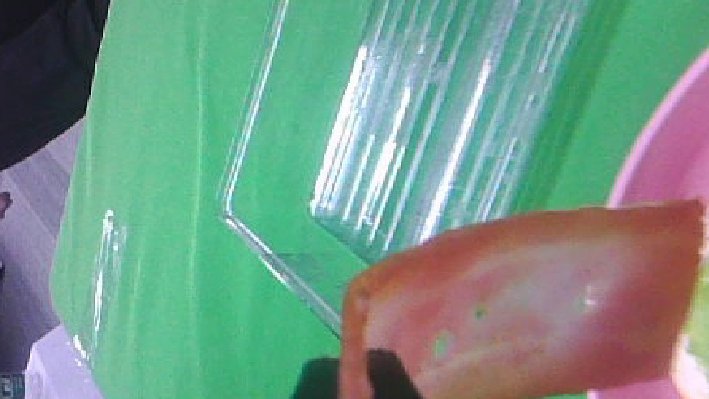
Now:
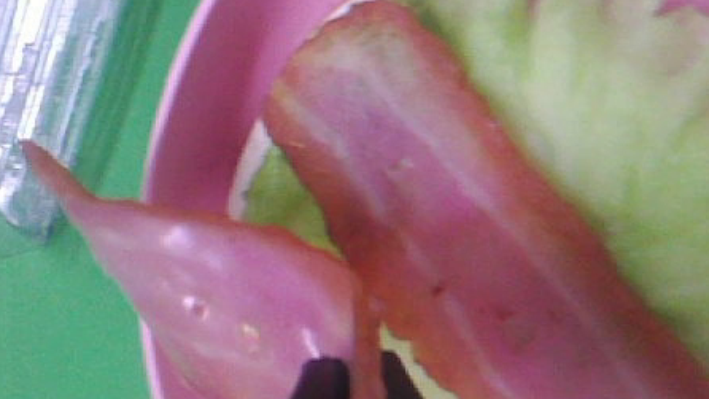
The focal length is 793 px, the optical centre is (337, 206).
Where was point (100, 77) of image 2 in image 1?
[519, 193]
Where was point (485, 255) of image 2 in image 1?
out of view
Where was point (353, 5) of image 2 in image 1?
out of view
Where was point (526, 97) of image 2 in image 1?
out of view
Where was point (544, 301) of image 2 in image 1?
out of view
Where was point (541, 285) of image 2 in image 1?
out of view
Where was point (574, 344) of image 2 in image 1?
out of view
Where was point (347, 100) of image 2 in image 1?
out of view
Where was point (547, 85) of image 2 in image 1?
out of view
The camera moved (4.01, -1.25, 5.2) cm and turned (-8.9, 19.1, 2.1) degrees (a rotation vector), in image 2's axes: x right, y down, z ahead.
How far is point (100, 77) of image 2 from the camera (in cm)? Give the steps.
Same point in image 1: (519, 193)
Lens distortion: small
With the camera's turn undone = (519, 193) rotated by (8.9, -19.1, -2.1) degrees = (249, 67)
Parallax in x = 249 - 100 = 149 px
Pixels from centre = 249 - 337 = -88 px
Depth = (focal length * move right - pixels from centre * move ahead) / parallax = (793 * 4.01 - (-88) * 5.2) / 149 = (3179.93 - (-457.6)) / 149 = 3637.53 / 149 = 24.4 cm
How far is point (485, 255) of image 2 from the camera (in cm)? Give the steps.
Same point in image 1: out of view, so can't triangulate
Estimated depth: about 14.9 cm
